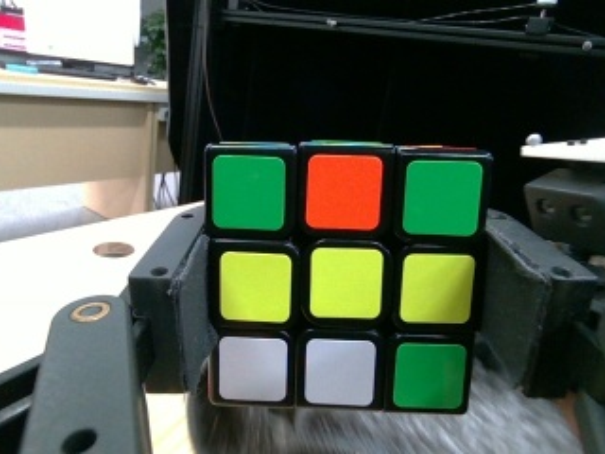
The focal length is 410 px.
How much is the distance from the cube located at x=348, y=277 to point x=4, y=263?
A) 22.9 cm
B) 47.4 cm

B)

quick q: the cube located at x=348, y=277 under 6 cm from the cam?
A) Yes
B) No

B)

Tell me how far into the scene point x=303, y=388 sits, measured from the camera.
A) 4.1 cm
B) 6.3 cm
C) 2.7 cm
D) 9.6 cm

D)

